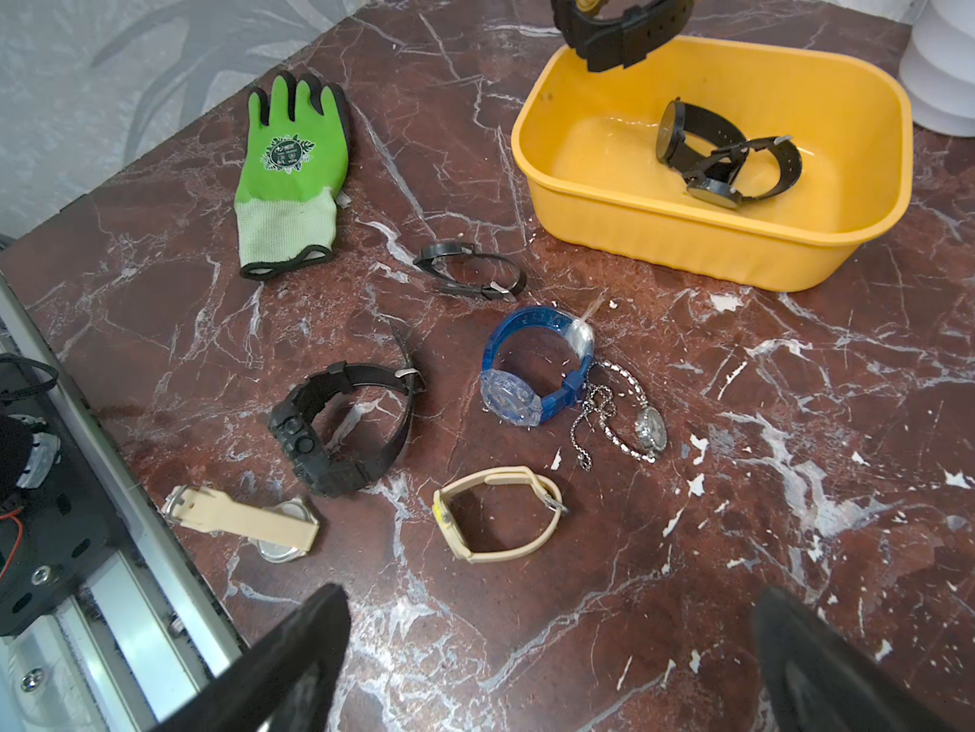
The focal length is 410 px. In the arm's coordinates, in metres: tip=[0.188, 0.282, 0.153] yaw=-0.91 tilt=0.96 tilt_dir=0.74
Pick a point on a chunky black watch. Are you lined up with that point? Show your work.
Chunky black watch: at (616, 35)
Where the gripper would land if it went straight down: (576, 605)
Error right in the picture ≈ 0.031 m
Error up in the picture ≈ 0.239 m
Picture right, in the arm's axes = (cos(yaw), sin(yaw)) = (cos(-0.91), sin(-0.91)) = (0.614, -0.790)
Picture up, in the arm's axes = (-sin(yaw), cos(yaw)) = (0.790, 0.614)
Move = error right · picture right + error up · picture up = 0.031 · (0.614, -0.790) + 0.239 · (0.790, 0.614) = (0.208, 0.122) m
Target = tip + move = (0.188, 0.282) + (0.208, 0.122) = (0.396, 0.404) m
Length of the move = √(0.208² + 0.122²) = 0.241 m
Lined up (within 0.02 m)? 0.241 ≥ 0.02, so no
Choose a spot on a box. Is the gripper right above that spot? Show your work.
Box: at (705, 241)
Where the gripper would land if it went straight down: (576, 605)
Error right in the picture ≈ 0.087 m
Error up in the picture ≈ 0.191 m
Picture right, in the arm's axes = (cos(yaw), sin(yaw)) = (cos(-0.91), sin(-0.91)) = (0.614, -0.790)
Picture up, in the arm's axes = (-sin(yaw), cos(yaw)) = (0.790, 0.614)
Move = error right · picture right + error up · picture up = 0.087 · (0.614, -0.790) + 0.191 · (0.790, 0.614) = (0.204, 0.049) m
Target = tip + move = (0.188, 0.282) + (0.204, 0.049) = (0.392, 0.331) m
Length of the move = √(0.204² + 0.049²) = 0.210 m
Lined up (within 0.02 m)? 0.210 ≥ 0.02, so no
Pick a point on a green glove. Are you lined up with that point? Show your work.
Green glove: at (294, 170)
Where the gripper would land if it went straight down: (576, 605)
Error right in the picture ≈ -0.247 m
Error up in the picture ≈ 0.320 m
Picture right, in the arm's axes = (cos(yaw), sin(yaw)) = (cos(-0.91), sin(-0.91)) = (0.614, -0.790)
Picture up, in the arm's axes = (-sin(yaw), cos(yaw)) = (0.790, 0.614)
Move = error right · picture right + error up · picture up = -0.247 · (0.614, -0.790) + 0.320 · (0.790, 0.614) = (0.101, 0.392) m
Target = tip + move = (0.188, 0.282) + (0.101, 0.392) = (0.289, 0.674) m
Length of the move = √(0.101² + 0.392²) = 0.405 m
Lined up (within 0.02 m)? 0.405 ≥ 0.02, so no
